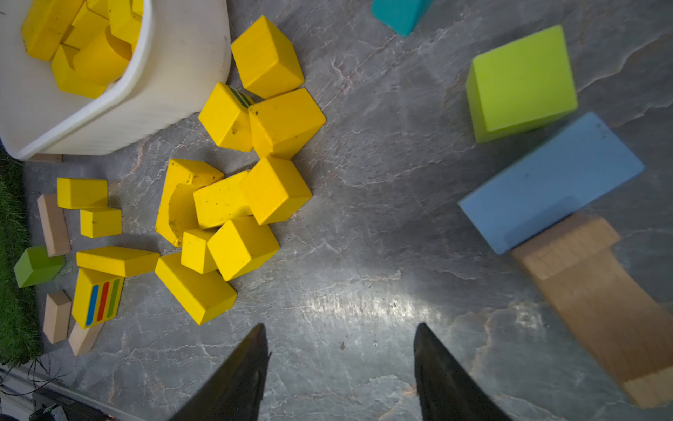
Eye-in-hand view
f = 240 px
To land the fingertips on the teal block at column 398, row 15, translate the gripper 3.2 cm to the right, 11.7 cm up and 9.9 cm forward.
To land the fingertips on the yellow block at column 265, row 56, translate the gripper 4.5 cm to the left, 9.9 cm up and 9.9 cm forward.
To land the fingertips on the green cube at column 519, row 86, translate the gripper 7.1 cm to the right, 8.5 cm up and 4.0 cm forward.
